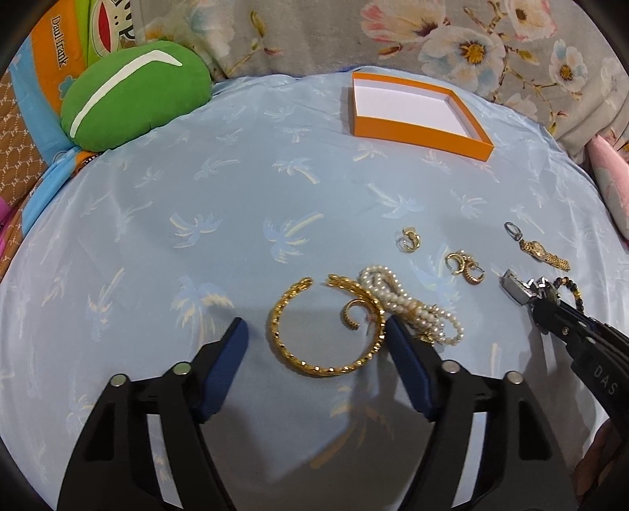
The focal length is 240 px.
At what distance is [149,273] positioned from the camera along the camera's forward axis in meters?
0.143

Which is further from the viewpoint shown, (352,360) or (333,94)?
(333,94)

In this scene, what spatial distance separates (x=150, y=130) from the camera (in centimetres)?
34.3

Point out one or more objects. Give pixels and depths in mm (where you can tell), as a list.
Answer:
- green plush cushion (133,94)
- bundled pearl strand (409,307)
- orange rectangular box lid (416,133): 267 mm
- twisted gold bangle (322,326)
- small curved gold earring (351,314): 131 mm

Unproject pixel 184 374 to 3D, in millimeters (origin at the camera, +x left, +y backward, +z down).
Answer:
(45, -68, 41)

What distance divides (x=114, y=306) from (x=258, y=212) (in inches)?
5.27

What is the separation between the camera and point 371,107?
1.146 ft

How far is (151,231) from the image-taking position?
0.170m

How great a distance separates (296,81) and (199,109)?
20.8 cm

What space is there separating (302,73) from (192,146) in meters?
0.350

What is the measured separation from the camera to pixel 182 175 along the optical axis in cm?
22.5

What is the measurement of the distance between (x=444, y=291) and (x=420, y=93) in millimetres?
438

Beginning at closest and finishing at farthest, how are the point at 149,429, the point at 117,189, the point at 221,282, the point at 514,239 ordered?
1. the point at 149,429
2. the point at 221,282
3. the point at 514,239
4. the point at 117,189

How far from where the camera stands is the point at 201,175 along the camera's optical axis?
0.223 meters

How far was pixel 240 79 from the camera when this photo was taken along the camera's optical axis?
43.5 centimetres

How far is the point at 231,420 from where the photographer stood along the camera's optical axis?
0.303ft

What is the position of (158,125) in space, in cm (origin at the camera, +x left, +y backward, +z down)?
(30.2, -34.7, -25.2)

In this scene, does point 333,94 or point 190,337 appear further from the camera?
point 333,94
